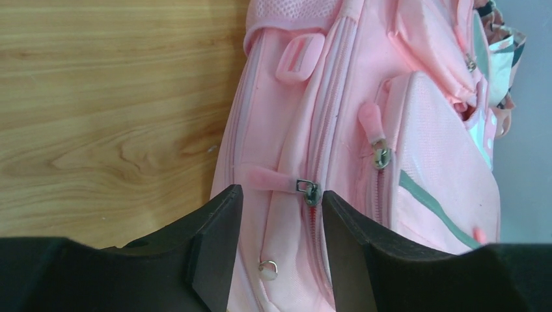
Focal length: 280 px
The lateral shift required before the jaws line up with the metal zipper pulls @ column 306, row 190 is 14 millimeters to the right.
The metal zipper pulls @ column 306, row 190 is at a depth of 148 millimeters.
